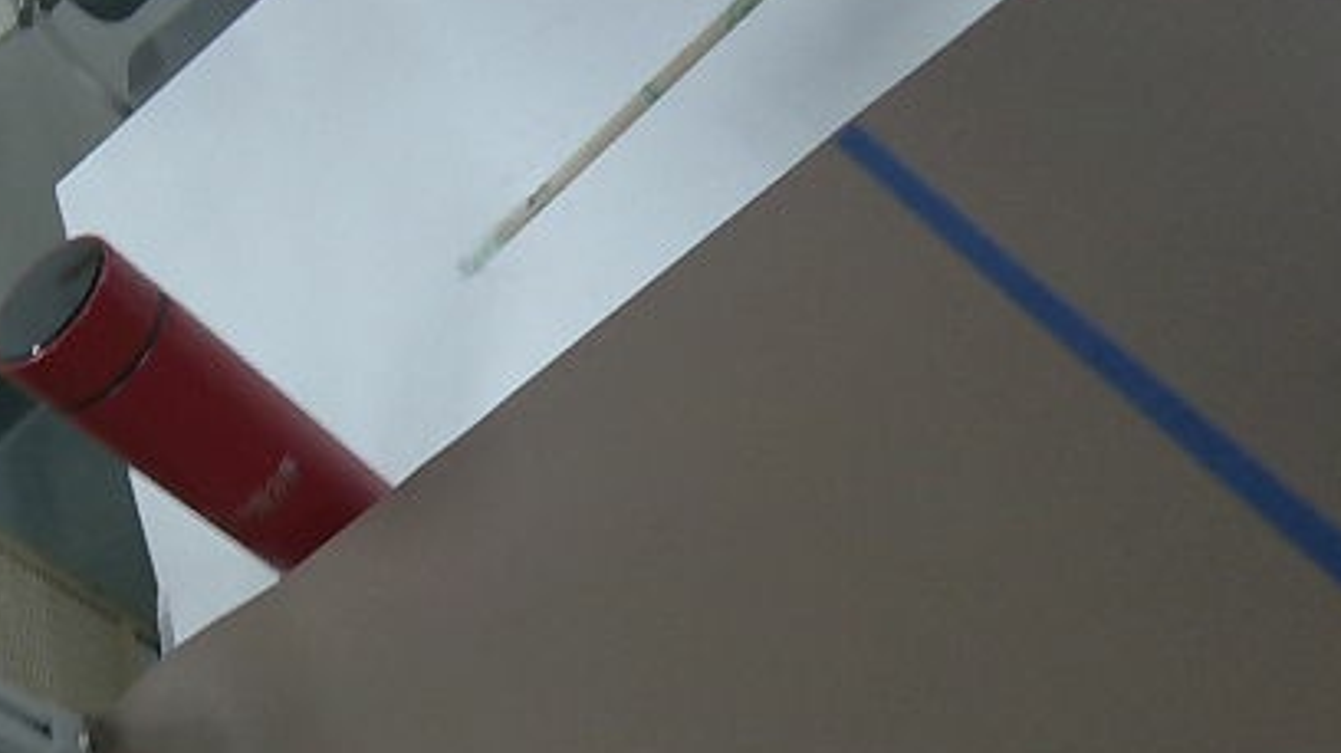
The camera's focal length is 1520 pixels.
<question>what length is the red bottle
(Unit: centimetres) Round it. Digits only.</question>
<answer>16</answer>
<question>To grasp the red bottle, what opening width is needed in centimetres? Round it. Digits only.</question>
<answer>6</answer>
